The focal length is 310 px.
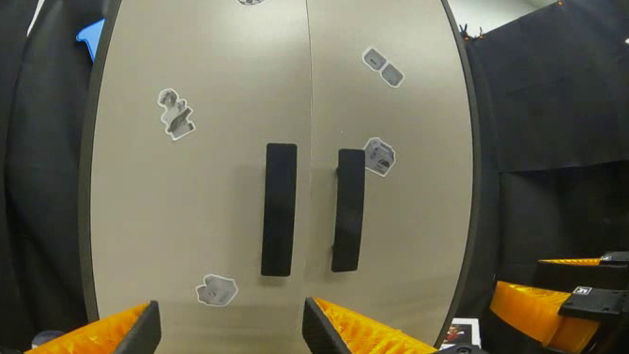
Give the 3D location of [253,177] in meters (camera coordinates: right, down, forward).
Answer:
(-0.059, 0.001, 0.290)

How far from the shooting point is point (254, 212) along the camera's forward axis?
11.37 inches

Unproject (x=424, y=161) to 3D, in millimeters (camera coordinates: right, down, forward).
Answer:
(132, -19, 339)

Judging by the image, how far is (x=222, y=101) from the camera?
286 mm

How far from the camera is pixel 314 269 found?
11.77 inches

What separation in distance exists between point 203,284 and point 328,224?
5.74 inches

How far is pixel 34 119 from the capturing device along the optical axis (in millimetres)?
596

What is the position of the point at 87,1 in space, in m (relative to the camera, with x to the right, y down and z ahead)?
(-0.830, -0.809, 0.726)

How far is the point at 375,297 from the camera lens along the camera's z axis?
316mm

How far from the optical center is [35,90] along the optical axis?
0.600 metres

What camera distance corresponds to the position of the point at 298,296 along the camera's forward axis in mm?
295

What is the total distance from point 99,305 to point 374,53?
46.1cm

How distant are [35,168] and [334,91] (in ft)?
2.859

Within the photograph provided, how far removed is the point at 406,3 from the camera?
1.163ft

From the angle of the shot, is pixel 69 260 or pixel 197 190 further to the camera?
pixel 69 260

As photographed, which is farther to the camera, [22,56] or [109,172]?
[22,56]

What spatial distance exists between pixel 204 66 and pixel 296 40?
0.109m

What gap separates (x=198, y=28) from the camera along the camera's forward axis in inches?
11.18

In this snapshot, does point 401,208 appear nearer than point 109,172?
No

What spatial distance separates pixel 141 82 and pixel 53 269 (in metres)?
0.803

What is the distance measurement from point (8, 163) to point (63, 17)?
691mm
